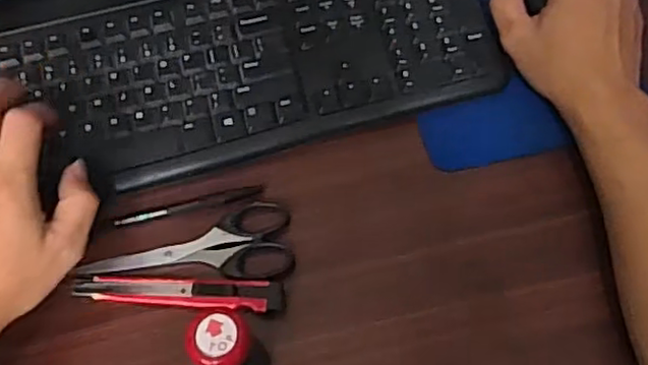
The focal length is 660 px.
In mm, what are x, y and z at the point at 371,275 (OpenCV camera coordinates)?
(33, 65, 460)

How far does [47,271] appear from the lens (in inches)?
15.80

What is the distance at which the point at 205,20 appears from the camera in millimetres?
520

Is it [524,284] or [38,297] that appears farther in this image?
[524,284]

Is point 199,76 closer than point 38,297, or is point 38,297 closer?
point 38,297

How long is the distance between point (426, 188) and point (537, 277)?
0.323ft

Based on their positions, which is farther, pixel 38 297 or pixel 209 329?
pixel 38 297

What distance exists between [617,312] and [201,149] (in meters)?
0.30

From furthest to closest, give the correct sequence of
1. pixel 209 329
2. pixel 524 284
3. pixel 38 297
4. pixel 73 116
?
pixel 73 116 > pixel 524 284 > pixel 38 297 > pixel 209 329

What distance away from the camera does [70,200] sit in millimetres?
411

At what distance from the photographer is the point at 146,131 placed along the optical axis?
1.597ft

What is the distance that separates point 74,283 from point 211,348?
14.9 cm

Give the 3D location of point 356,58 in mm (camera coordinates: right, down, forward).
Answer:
(25, -95, 505)

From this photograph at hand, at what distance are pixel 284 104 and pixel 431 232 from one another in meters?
0.14

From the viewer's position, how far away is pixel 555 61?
18.32 inches

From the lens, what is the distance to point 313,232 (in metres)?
0.47

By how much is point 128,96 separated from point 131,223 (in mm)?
98

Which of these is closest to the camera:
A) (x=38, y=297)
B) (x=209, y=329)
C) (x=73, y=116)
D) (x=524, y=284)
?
(x=209, y=329)

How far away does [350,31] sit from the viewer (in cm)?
51.3

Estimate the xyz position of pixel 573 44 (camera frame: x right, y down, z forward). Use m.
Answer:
(0.173, -0.096, 0.461)

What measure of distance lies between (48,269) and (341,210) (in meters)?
0.20

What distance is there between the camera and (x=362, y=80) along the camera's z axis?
497 millimetres

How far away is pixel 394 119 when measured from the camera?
49.1 cm
